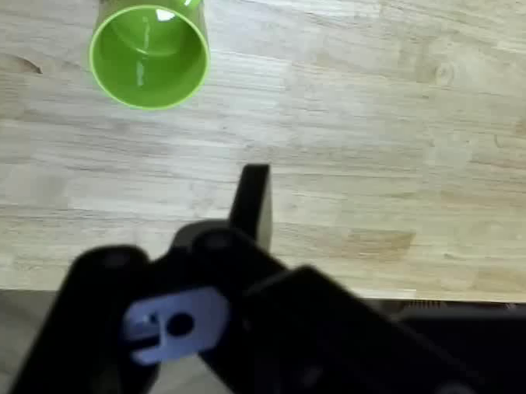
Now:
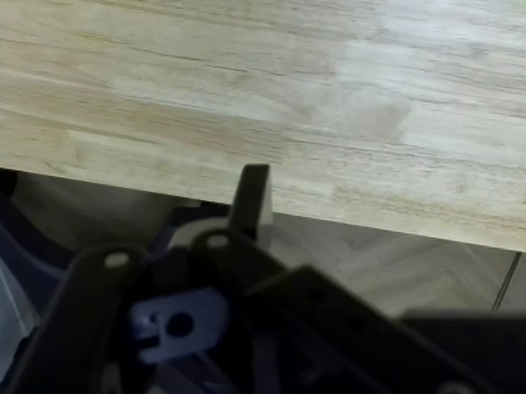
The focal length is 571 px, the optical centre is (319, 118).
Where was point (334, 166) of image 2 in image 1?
[10, 236]
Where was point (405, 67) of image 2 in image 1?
[57, 141]
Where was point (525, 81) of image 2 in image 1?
[164, 148]
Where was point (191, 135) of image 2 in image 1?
out of view
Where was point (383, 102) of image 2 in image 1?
[44, 172]
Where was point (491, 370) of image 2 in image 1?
on the gripper
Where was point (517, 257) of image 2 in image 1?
hidden
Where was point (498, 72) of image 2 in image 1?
[139, 141]
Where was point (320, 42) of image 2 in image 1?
out of view
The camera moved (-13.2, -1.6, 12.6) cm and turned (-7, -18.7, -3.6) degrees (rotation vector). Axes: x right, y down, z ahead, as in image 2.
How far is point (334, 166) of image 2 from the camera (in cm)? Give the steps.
Match in image 1: (10, 236)
Lens distortion: small
With the camera's turn undone = (10, 236) rotated by (7, 18.7, 3.6) degrees = (220, 144)
Parallax in x = 220 - 334 = -114 px
Pixels from centre = 220 - 319 = -99 px
Depth = (focal length · move right - pixels from centre · move ahead) / parallax = (571 · (-13.2) - (-99) · 12.6) / (-114) = (-7537.2 - (-1247.4)) / (-114) = -6289.8 / (-114) = 55.2 cm
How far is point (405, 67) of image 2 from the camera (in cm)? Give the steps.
Match in image 1: (57, 141)
Lens distortion: small
With the camera's turn undone = (57, 141) rotated by (7, 18.7, 3.6) degrees = (260, 62)
Parallax in x = 260 - 405 = -145 px
Pixels from centre = 260 - 319 = -59 px
Depth = (focal length · move right - pixels from centre · move ahead) / parallax = (571 · (-13.2) - (-59) · 12.6) / (-145) = (-7537.2 - (-743.4)) / (-145) = -6793.8 / (-145) = 46.9 cm
